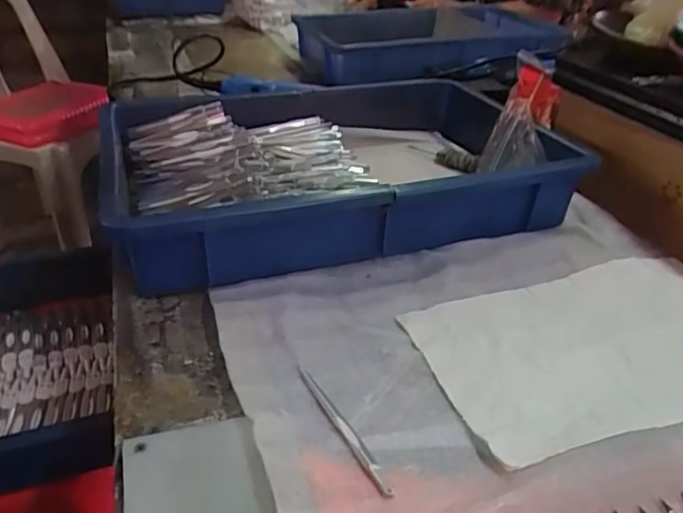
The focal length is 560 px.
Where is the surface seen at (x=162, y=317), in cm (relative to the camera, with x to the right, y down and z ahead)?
(-13.7, 4.7, 42.9)

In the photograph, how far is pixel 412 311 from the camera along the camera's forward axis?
0.432 metres

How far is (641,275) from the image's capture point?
0.475m

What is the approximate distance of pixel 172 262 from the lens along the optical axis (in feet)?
1.383

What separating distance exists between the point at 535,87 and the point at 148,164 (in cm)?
43.9

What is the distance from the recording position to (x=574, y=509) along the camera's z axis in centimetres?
29.1

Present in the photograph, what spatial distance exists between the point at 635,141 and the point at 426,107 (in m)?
0.256

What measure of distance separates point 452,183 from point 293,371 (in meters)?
0.203

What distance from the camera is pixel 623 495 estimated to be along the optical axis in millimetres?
301

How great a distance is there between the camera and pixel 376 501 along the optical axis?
296 mm

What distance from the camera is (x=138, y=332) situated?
1.354 ft

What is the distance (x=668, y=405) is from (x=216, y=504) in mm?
276

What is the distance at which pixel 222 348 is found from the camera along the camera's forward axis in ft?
1.276

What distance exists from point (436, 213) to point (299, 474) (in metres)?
0.257

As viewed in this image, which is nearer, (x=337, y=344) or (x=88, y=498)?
(x=337, y=344)

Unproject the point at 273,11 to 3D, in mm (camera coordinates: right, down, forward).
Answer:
(-170, -612, 1409)

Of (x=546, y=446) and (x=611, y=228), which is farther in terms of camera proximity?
(x=611, y=228)

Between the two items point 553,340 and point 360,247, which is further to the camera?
point 360,247

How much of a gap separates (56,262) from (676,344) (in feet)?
2.177

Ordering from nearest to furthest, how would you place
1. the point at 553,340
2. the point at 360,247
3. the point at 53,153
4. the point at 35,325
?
the point at 553,340
the point at 360,247
the point at 35,325
the point at 53,153

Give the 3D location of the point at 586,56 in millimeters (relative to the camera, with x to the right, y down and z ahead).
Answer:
(285, -233, 659)

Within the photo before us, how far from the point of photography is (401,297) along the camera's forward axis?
45.0 cm

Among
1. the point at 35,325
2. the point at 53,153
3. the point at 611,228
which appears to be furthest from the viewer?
the point at 53,153
